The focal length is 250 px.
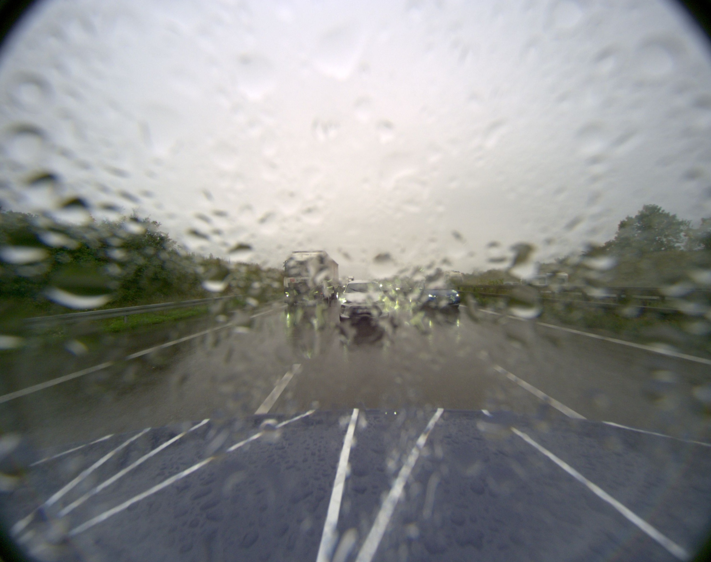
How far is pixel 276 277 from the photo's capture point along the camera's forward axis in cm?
4406

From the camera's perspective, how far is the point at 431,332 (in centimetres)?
785

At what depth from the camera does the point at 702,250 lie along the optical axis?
2968 cm

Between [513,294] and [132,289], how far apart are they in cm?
2048

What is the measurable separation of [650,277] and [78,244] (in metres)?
49.8

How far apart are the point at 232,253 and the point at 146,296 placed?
55.5 metres

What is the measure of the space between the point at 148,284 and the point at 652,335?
834 inches

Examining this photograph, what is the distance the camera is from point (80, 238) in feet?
40.8

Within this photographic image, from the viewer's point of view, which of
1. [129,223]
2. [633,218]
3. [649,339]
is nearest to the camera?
[649,339]

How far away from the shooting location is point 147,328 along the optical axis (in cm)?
1020

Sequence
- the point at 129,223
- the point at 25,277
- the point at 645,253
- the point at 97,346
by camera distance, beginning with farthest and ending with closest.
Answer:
the point at 645,253, the point at 129,223, the point at 25,277, the point at 97,346

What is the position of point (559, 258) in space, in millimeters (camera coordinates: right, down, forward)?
(41545, -5194, 51063)

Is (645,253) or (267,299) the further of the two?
(645,253)

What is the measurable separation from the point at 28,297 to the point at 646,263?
179ft

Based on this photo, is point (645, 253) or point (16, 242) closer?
point (16, 242)

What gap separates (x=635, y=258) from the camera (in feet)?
115

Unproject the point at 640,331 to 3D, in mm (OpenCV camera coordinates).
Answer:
(7018, 1172, 6189)

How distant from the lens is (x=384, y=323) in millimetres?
9514

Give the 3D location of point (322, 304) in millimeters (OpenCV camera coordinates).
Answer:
(-2445, 1477, 17541)

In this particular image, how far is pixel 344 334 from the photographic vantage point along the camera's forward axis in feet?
26.8

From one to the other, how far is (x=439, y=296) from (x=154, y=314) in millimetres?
13492

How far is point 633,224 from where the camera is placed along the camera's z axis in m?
47.0

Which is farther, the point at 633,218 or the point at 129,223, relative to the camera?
the point at 633,218
